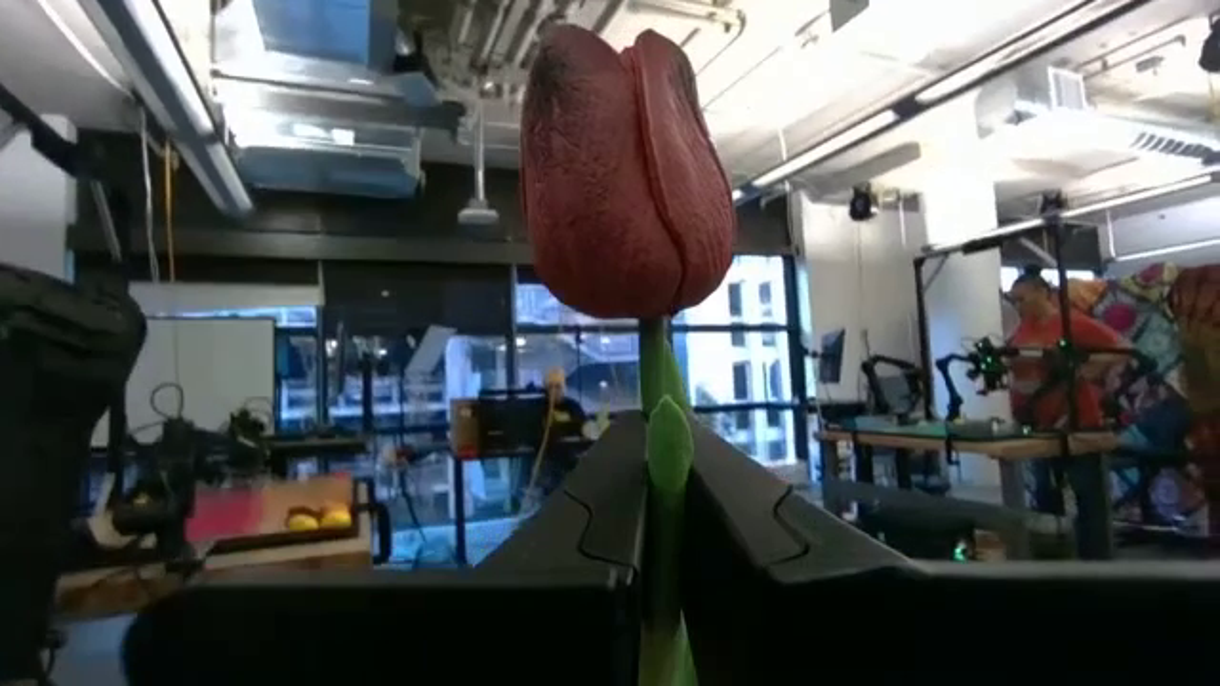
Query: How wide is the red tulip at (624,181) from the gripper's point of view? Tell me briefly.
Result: Best guess: 3.4 centimetres.
